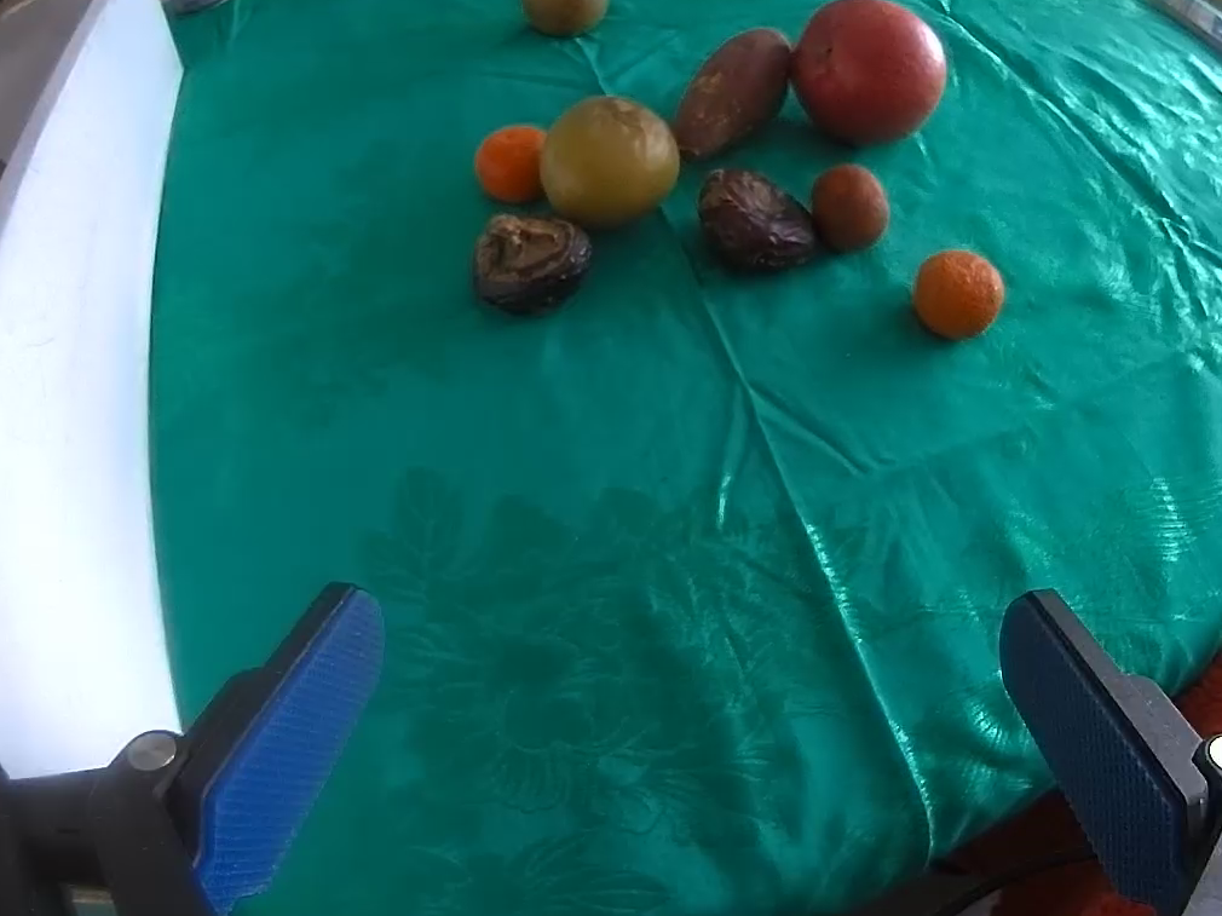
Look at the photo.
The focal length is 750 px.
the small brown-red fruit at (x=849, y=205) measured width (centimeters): 2.8
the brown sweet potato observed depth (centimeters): 29.7
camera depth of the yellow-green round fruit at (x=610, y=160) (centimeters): 25.2
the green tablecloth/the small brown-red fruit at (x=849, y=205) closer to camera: green tablecloth
